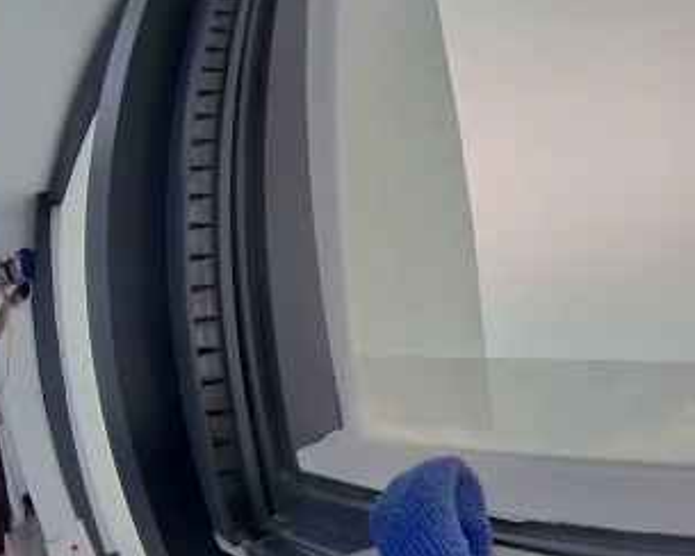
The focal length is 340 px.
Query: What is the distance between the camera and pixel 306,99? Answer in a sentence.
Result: Along the camera's viewing axis, pixel 306,99 is 21 centimeters out.
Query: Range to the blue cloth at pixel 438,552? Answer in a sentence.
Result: Along the camera's viewing axis, the blue cloth at pixel 438,552 is 5 centimeters out.
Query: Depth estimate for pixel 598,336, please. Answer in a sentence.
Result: Pixel 598,336 is at a depth of 11 centimeters.
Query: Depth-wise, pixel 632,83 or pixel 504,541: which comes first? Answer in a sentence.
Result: Looking at pixel 632,83 and pixel 504,541, what sits nearer the lens is pixel 504,541.
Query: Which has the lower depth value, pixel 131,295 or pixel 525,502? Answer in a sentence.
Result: Of pixel 131,295 and pixel 525,502, the one in front from the camera's view is pixel 525,502.
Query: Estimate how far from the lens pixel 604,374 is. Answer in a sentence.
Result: The distance between the lens and pixel 604,374 is 11 centimeters.
